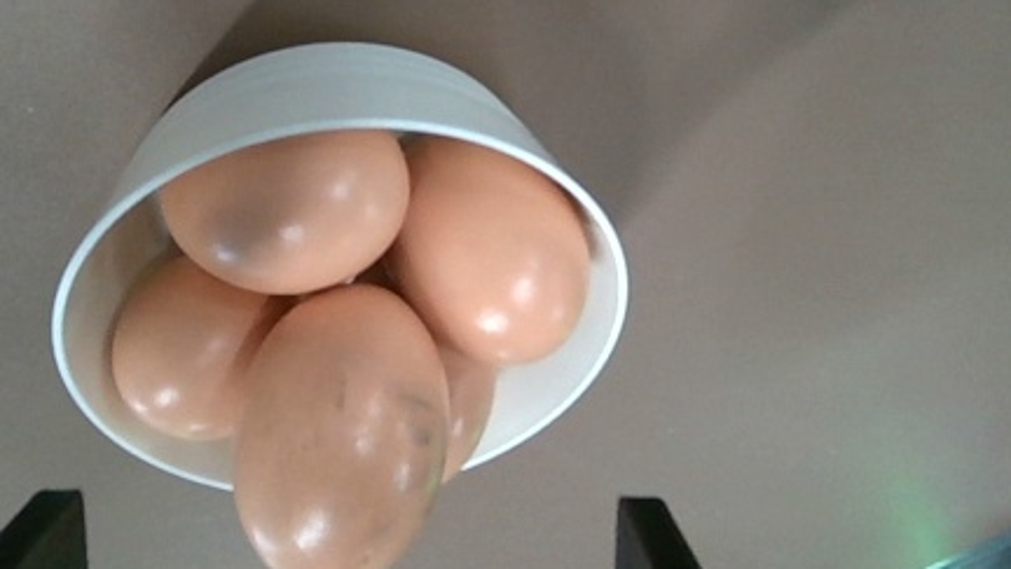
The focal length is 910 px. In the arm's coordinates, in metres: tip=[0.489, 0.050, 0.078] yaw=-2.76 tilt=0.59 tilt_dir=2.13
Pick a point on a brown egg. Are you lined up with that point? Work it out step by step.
Brown egg: pixel (342, 441)
Where the gripper would land: (356, 506)
Gap right in the image: about -0.001 m
Gap up in the image: about 0.007 m
Image right, in the arm's axes = (cos(yaw), sin(yaw)) = (cos(-2.76), sin(-2.76)) = (-0.928, -0.372)
Image up, in the arm's axes = (-sin(yaw), cos(yaw)) = (0.372, -0.928)
Move = gap right * image right + gap up * image up = -0.001 * (-0.928, -0.372) + 0.007 * (0.372, -0.928) = (0.004, -0.006) m
New position = tip + move = (0.489, 0.050) + (0.004, -0.006) = (0.493, 0.044) m
Distance to move = sqrt(0.004^2 + (-0.006)^2) = 0.007 m
Lined up (within 0.02 m)? 0.007 < 0.02, so yes
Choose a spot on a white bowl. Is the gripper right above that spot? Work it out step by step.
White bowl: pixel (326, 87)
Where the gripper would land: (356, 506)
Gap right in the image: about 0.002 m
Gap up in the image: about 0.056 m
Image right, in the arm's axes = (cos(yaw), sin(yaw)) = (cos(-2.76), sin(-2.76)) = (-0.928, -0.372)
Image up, in the arm's axes = (-sin(yaw), cos(yaw)) = (0.372, -0.928)
Move = gap right * image right + gap up * image up = 0.002 * (-0.928, -0.372) + 0.056 * (0.372, -0.928) = (0.019, -0.053) m
New position = tip + move = (0.489, 0.050) + (0.019, -0.053) = (0.508, -0.003) m
Distance to move = sqrt(0.019^2 + (-0.053)^2) = 0.056 m
Lined up (within 0.02 m)? 0.056 >= 0.02, so no
